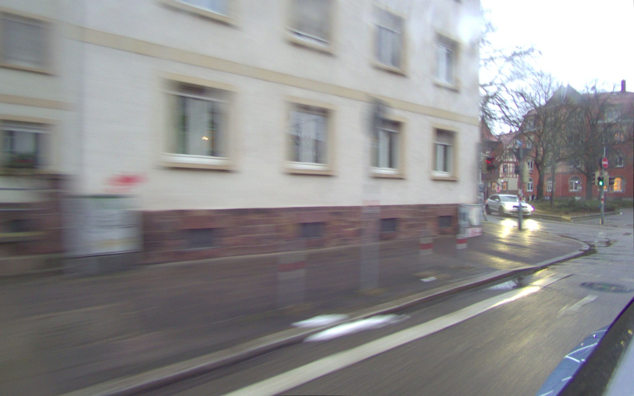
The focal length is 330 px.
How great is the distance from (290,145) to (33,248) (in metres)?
5.21

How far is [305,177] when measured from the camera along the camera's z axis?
317 inches

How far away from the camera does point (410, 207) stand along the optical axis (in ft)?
32.9

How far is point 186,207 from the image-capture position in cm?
652

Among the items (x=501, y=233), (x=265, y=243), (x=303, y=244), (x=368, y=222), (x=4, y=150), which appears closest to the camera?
(x=265, y=243)

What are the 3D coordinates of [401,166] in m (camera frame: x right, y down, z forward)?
(2.71, -0.83, 10.02)

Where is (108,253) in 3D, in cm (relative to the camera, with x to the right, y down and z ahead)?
(-343, 96, 551)

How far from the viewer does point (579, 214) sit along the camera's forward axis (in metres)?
22.1

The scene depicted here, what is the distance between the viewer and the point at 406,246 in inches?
339

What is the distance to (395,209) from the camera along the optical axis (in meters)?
9.66

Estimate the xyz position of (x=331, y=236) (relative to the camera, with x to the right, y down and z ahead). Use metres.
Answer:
(0.48, 1.03, 8.39)

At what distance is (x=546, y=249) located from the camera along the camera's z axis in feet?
30.9

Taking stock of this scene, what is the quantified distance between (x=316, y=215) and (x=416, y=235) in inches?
148

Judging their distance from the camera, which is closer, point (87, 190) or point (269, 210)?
point (87, 190)

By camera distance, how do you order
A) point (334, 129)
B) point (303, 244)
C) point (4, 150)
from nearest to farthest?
point (303, 244) → point (334, 129) → point (4, 150)

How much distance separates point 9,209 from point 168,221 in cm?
237

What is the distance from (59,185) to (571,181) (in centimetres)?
7030

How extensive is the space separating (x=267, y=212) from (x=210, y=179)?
1.46 meters

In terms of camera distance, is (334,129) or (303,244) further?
(334,129)

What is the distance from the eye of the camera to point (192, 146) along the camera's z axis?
6992mm

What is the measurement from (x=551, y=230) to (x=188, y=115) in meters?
16.5

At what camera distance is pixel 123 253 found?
560 centimetres

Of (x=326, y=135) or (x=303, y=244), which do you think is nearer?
(x=303, y=244)
